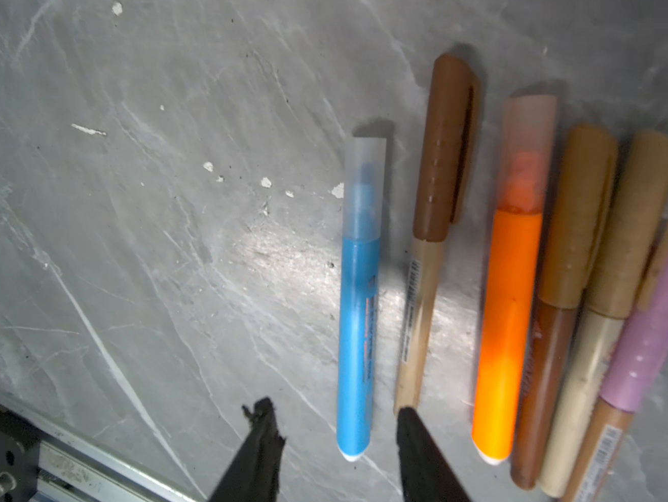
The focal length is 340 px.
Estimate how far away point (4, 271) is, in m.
0.19
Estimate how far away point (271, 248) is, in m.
0.15
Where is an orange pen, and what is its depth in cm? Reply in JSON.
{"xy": [527, 112], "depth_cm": 11.5}
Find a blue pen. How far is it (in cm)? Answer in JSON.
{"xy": [365, 148], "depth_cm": 12.7}
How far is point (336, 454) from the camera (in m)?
0.17
